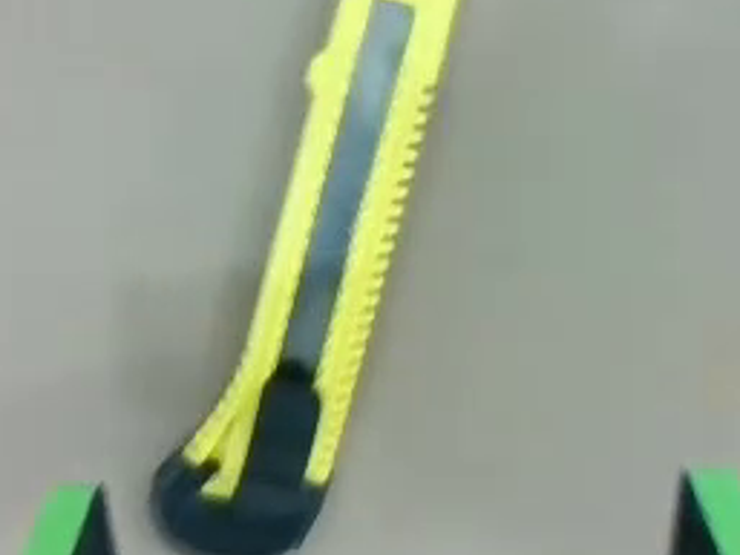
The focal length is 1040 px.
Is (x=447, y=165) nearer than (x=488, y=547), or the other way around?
(x=447, y=165)

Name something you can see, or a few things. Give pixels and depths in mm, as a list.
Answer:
- yellow-and-black utility knife [326,251]: 219 mm

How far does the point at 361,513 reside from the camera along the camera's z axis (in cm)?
23.9

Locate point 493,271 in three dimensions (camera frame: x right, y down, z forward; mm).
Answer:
(27, -1, 226)

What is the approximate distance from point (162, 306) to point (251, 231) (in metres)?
0.025

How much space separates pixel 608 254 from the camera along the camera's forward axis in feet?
0.748

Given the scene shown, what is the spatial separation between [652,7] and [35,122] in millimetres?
134

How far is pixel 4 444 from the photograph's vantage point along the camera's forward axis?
22.6 cm

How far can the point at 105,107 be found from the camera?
20.9 cm

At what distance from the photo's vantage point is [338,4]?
0.208 meters

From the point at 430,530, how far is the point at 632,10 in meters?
0.128

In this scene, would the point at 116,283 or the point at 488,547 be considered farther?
the point at 488,547

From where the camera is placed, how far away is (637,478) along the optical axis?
244mm

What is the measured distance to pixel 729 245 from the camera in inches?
9.08

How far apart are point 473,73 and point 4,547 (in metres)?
0.154

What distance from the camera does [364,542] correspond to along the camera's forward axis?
0.241 meters

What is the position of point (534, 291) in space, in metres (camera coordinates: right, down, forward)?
(0.036, 0.003, 0.229)
